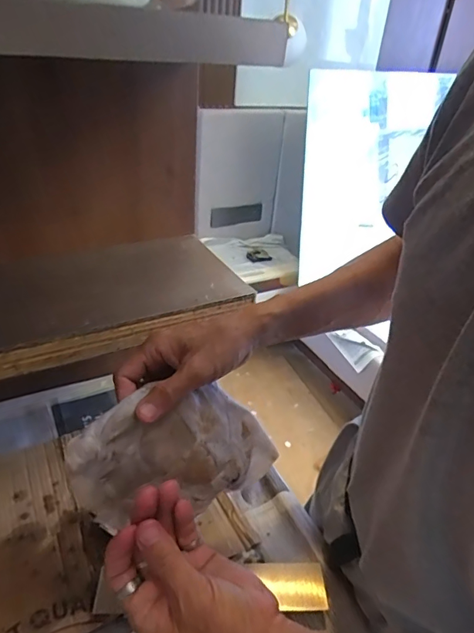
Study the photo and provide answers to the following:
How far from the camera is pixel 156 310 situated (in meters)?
0.508

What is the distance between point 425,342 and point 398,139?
1995mm

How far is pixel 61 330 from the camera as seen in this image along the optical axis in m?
0.458

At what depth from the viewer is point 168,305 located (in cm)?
52.1

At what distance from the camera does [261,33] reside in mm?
402

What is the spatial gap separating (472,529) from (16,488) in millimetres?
534

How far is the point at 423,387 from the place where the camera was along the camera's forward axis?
0.263 metres

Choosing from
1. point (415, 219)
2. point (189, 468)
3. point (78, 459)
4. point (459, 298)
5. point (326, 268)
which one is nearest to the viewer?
point (459, 298)

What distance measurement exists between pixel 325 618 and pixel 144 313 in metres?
0.377

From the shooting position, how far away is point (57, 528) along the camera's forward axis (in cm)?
52.3

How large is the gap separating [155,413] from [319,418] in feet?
5.083

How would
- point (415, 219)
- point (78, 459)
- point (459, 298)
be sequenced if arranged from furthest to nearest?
point (78, 459) → point (415, 219) → point (459, 298)

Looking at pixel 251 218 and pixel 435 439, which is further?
pixel 251 218

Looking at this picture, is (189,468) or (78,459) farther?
(189,468)

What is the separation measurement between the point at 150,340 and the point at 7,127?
25.2 cm

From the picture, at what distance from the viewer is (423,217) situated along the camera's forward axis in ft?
0.893

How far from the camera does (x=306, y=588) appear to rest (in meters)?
0.458

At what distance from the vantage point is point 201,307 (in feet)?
1.724

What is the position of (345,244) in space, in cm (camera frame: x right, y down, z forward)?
(45.4, -30.0, 182.4)

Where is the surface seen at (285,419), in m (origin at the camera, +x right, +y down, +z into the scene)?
(0.197, 0.419, 1.778)

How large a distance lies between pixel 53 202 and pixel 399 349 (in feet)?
1.506

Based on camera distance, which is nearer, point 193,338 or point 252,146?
point 193,338

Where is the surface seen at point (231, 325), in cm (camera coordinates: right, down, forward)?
(-0.5, 0.8, 38.4)
